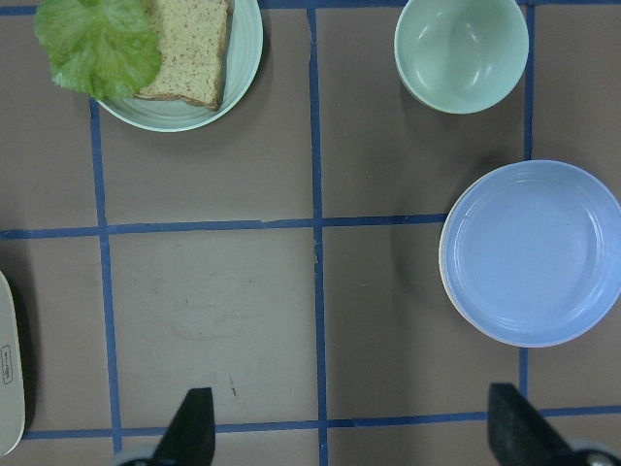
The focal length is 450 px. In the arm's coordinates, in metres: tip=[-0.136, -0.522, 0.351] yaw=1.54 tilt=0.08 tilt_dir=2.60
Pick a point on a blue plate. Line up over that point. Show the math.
Blue plate: pixel (531, 237)
Where the gripper would land: (314, 272)
Error right in the image ≈ 0.247 m
Error up in the image ≈ 0.036 m
Image right, in the arm's axes = (cos(yaw), sin(yaw)) = (cos(1.54), sin(1.54)) = (0.031, 1.000)
Image up, in the arm's axes = (-sin(yaw), cos(yaw)) = (-1.000, 0.031)
Move = error right * image right + error up * image up = 0.247 * (0.031, 1.000) + 0.036 * (-1.000, 0.031) = (-0.028, 0.248) m
Target = tip + move = (-0.136, -0.522) + (-0.028, 0.248) = (-0.164, -0.274) m
Length of the move = sqrt((-0.028)^2 + 0.248^2) = 0.250 m
Lined up before moving (within 0.02 m)? 0.250 >= 0.02, so no
